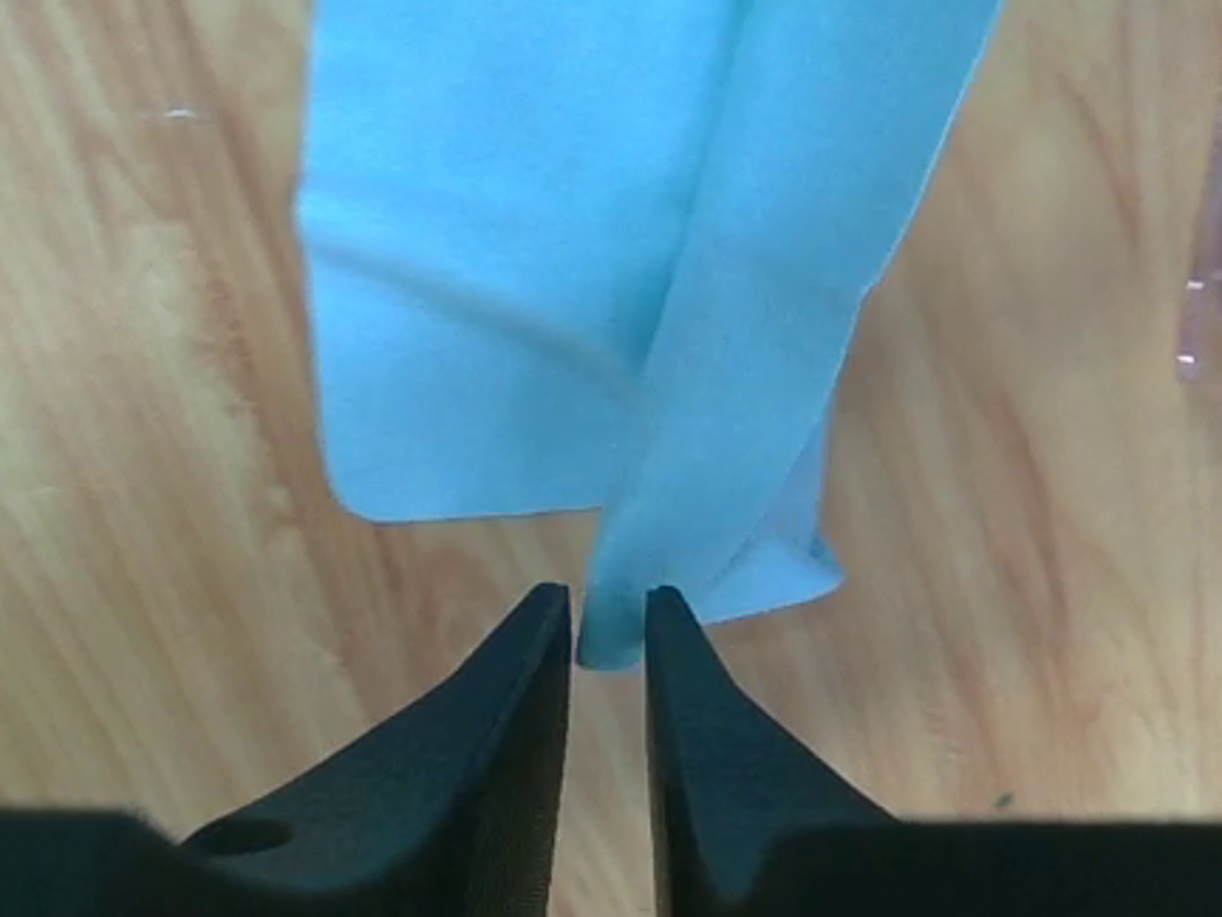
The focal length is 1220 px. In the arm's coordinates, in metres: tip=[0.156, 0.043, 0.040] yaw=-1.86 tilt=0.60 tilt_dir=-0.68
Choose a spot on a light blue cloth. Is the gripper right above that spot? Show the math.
Light blue cloth: at (657, 1)
Where the gripper would land: (559, 530)
Error right in the image ~ 0.014 m
Error up in the image ~ 0.072 m
Image right, in the arm's axes = (cos(yaw), sin(yaw)) = (cos(-1.86), sin(-1.86)) = (-0.285, -0.958)
Image up, in the arm's axes = (-sin(yaw), cos(yaw)) = (0.958, -0.285)
Move = error right * image right + error up * image up = 0.014 * (-0.285, -0.958) + 0.072 * (0.958, -0.285) = (0.065, -0.034) m
Goal = tip + move = (0.156, 0.043) + (0.065, -0.034) = (0.221, 0.009) m
Length of the move = sqrt(0.065**2 + (-0.034)**2) = 0.073 m
Lined up (within 0.02 m)? 0.073 >= 0.02, so no
